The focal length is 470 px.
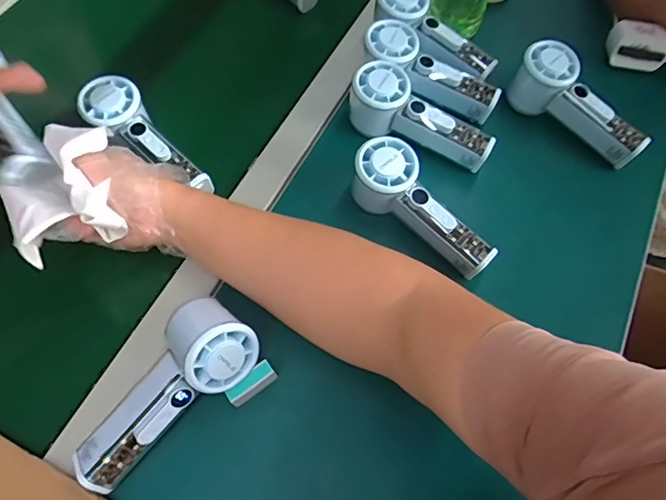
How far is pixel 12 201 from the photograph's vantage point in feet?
1.239

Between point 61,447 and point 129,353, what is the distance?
83 mm

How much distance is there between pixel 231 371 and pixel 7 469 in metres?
0.189

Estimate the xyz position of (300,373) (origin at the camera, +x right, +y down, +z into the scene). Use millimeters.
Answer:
(-27, 104, 399)

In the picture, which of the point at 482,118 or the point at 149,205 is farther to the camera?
the point at 482,118

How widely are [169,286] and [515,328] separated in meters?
0.294

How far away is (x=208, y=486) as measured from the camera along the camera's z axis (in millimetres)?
374

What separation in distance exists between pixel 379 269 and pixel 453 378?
0.320 ft

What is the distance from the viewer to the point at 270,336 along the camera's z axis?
0.401 m

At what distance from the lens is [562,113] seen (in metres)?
0.482

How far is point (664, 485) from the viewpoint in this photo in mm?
195

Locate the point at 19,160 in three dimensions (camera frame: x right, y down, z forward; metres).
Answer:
(-0.243, -0.069, 0.369)

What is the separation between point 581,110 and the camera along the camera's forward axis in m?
0.468

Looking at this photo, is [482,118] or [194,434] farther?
[482,118]

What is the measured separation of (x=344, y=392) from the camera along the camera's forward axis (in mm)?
392

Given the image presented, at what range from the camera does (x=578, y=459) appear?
22.6cm

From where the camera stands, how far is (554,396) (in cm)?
25.1

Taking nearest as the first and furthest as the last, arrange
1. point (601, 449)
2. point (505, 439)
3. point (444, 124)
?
1. point (601, 449)
2. point (505, 439)
3. point (444, 124)

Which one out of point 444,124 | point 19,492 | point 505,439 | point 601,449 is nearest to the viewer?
point 601,449

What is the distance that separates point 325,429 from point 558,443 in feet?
0.664

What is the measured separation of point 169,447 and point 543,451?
0.918 feet

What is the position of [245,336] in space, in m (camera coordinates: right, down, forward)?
(-0.067, 0.066, 0.362)
